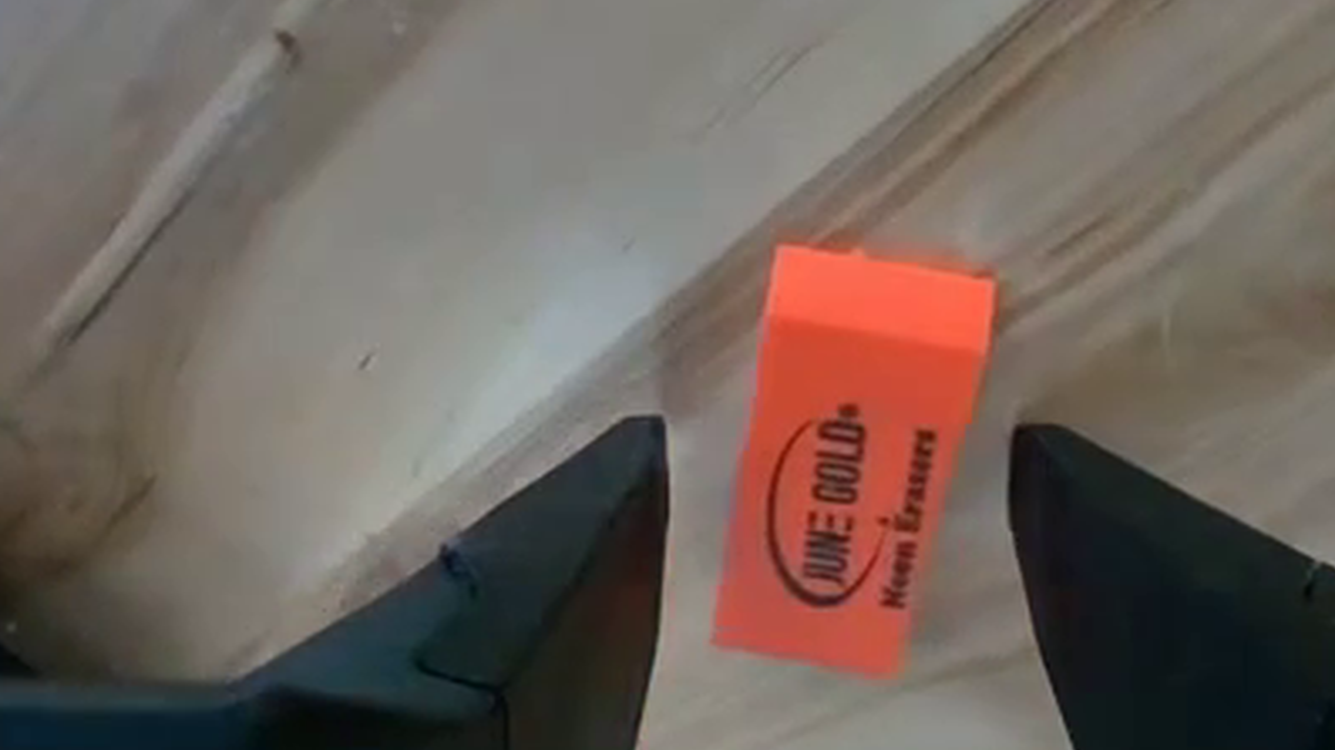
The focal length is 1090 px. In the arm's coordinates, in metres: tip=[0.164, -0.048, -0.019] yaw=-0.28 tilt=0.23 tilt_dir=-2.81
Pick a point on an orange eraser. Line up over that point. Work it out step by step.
Orange eraser: at (865, 361)
Where the gripper would land: (866, 475)
Offset right in the image ≈ -0.001 m
Offset up in the image ≈ 0.014 m
Image right, in the arm's axes = (cos(yaw), sin(yaw)) = (cos(-0.28), sin(-0.28)) = (0.961, -0.276)
Image up, in the arm's axes = (-sin(yaw), cos(yaw)) = (0.276, 0.961)
Move = offset right × image right + offset up × image up = -0.001 × (0.961, -0.276) + 0.014 × (0.276, 0.961) = (0.003, 0.014) m
Target = tip + move = (0.164, -0.048) + (0.003, 0.014) = (0.167, -0.034) m
Distance to move = √(0.003² + 0.014²) = 0.014 m
Lined up before the move (within 0.02 m)? 0.014 < 0.02, so yes
